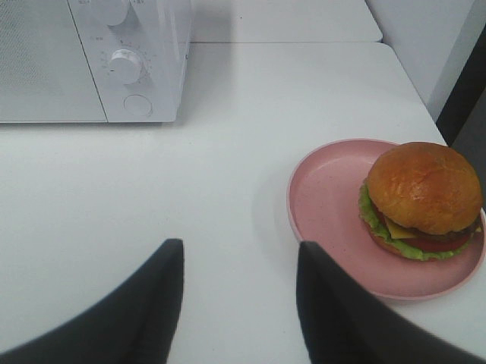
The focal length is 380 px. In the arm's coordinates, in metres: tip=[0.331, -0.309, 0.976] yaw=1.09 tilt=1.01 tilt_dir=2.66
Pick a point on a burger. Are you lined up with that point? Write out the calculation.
Burger: pixel (424, 199)
Where the gripper would land, going straight down: below the picture
Error right in the picture ~ 0.164 m
Error up in the picture ~ 0.131 m
Picture right, in the arm's axes = (cos(yaw), sin(yaw)) = (cos(1.09), sin(1.09)) = (0.462, 0.887)
Picture up, in the arm's axes = (-sin(yaw), cos(yaw)) = (-0.887, 0.462)
Move = error right * picture right + error up * picture up = 0.164 * (0.462, 0.887) + 0.131 * (-0.887, 0.462) = (-0.040, 0.206) m
Target = tip + move = (0.331, -0.309) + (-0.040, 0.206) = (0.291, -0.103) m
Length of the move = sqrt((-0.040)**2 + 0.206**2) = 0.210 m
Lined up (within 0.02 m)? 0.210 >= 0.02, so no
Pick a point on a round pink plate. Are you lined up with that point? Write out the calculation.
Round pink plate: pixel (326, 197)
Where the gripper would land, going straight down: below the picture
Error right in the picture ~ 0.104 m
Error up in the picture ~ 0.185 m
Picture right, in the arm's axes = (cos(yaw), sin(yaw)) = (cos(1.09), sin(1.09)) = (0.462, 0.887)
Picture up, in the arm's axes = (-sin(yaw), cos(yaw)) = (-0.887, 0.462)
Move = error right * picture right + error up * picture up = 0.104 * (0.462, 0.887) + 0.185 * (-0.887, 0.462) = (-0.116, 0.178) m
Target = tip + move = (0.331, -0.309) + (-0.116, 0.178) = (0.215, -0.131) m
Length of the move = sqrt((-0.116)**2 + 0.178**2) = 0.212 m
Lined up (within 0.02 m)? 0.212 >= 0.02, so no
